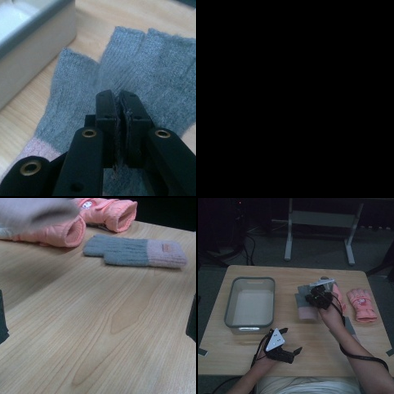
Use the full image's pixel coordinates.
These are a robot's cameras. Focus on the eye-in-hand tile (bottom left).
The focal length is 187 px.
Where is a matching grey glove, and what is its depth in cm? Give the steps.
Location: (137, 253)
Endpoints: (84, 247), (185, 257)
Size in pixels = √((185 − 84)² + (257 − 247)²) = 101 px
Real size ≈ 15.5 cm
Depth = focal length × real size / size in pixels = 187 × 15.5 / 101 = 28.7 cm
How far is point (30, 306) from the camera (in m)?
0.199
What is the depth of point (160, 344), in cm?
16.1
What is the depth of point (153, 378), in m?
0.136
